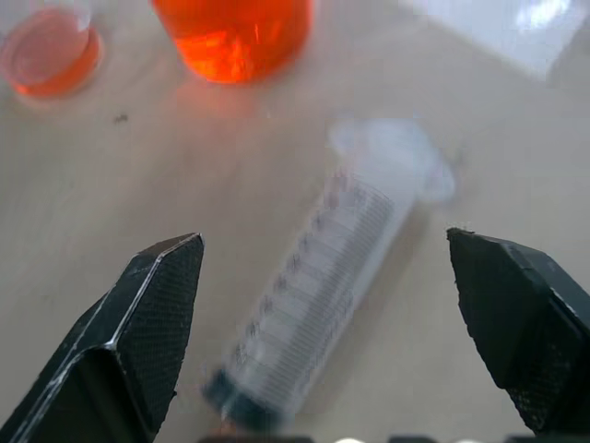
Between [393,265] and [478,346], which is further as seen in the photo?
[393,265]

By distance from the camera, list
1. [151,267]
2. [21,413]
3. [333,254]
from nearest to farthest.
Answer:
1. [21,413]
2. [151,267]
3. [333,254]

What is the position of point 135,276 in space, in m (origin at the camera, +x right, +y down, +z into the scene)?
(-0.030, 0.011, 0.071)

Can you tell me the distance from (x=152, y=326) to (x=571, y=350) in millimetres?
72

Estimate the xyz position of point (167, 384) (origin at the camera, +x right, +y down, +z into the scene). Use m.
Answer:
(-0.025, 0.033, 0.073)

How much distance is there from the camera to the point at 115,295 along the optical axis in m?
0.068

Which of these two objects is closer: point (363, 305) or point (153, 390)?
point (153, 390)

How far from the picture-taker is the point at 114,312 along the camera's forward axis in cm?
6.4

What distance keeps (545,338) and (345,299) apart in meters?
0.076

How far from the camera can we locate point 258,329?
12.9 centimetres

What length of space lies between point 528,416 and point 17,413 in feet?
0.283

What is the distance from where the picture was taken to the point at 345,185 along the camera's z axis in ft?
0.476

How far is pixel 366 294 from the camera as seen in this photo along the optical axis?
0.457ft

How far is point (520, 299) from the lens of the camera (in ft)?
0.227

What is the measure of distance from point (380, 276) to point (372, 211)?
0.99 inches

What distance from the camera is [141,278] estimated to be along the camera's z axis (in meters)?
0.070

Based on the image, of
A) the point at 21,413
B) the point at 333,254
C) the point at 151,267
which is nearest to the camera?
the point at 21,413

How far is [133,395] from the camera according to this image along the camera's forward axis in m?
0.061

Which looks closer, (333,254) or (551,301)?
(551,301)

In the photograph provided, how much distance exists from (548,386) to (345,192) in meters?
0.093

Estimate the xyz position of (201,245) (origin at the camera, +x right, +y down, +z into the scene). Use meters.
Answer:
(-0.025, 0.007, 0.102)

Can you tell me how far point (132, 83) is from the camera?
0.656 ft

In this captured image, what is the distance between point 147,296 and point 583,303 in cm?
7.7
